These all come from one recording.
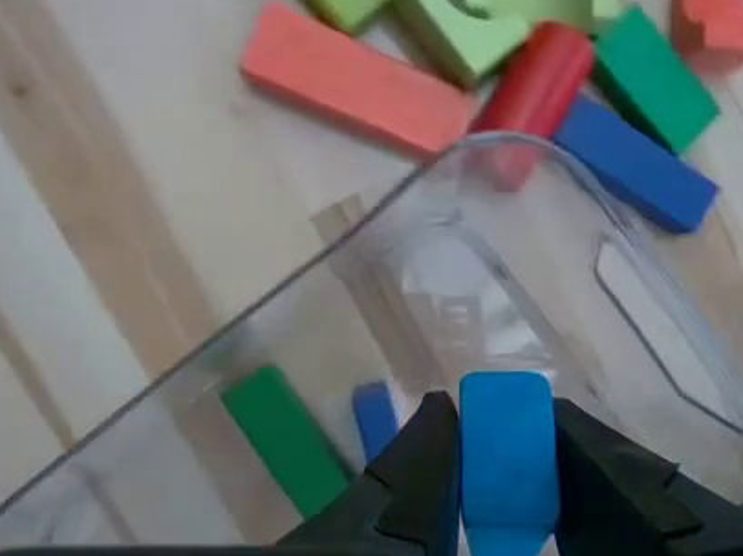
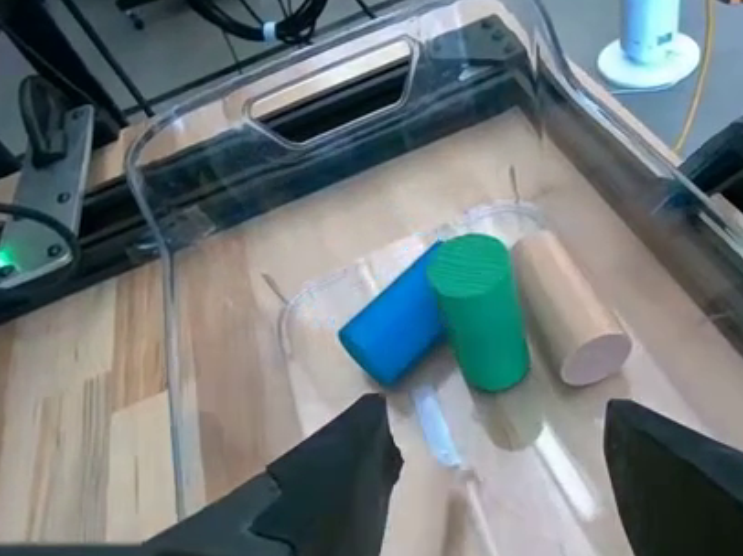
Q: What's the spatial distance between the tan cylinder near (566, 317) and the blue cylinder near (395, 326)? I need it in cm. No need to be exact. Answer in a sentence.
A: Measured in 3D, the distance from the tan cylinder near (566, 317) to the blue cylinder near (395, 326) is 7 cm.
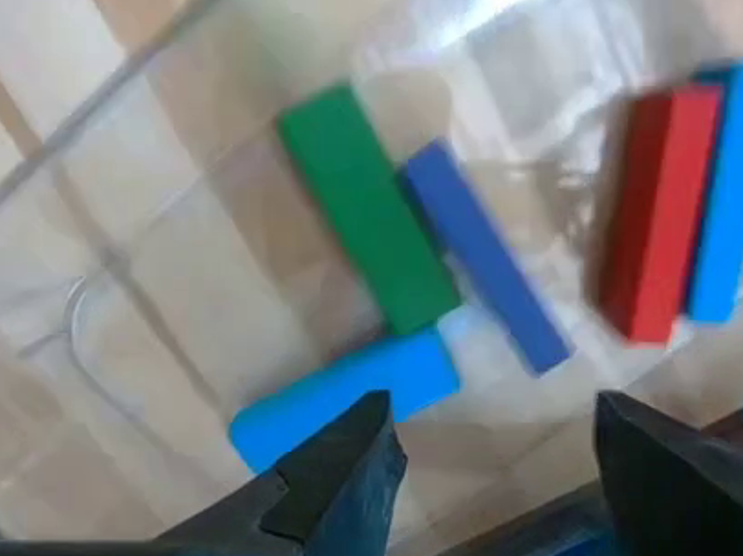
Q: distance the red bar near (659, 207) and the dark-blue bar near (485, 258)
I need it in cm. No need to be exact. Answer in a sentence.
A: The 3D distance between the red bar near (659, 207) and the dark-blue bar near (485, 258) comes to 5 cm.
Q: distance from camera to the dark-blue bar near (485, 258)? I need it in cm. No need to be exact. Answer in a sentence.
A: Looking through the camera, the dark-blue bar near (485, 258) is about 17 cm away.
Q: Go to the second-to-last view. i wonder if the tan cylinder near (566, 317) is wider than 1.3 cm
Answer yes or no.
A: yes
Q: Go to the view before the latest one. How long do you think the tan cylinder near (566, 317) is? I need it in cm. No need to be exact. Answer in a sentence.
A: The true length of the tan cylinder near (566, 317), not its pixel size, is 7 cm.
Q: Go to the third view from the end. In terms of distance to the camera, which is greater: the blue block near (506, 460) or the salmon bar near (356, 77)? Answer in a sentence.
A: Ranking the blue block near (506, 460) and the salmon bar near (356, 77) by depth, the farther comes out as the salmon bar.
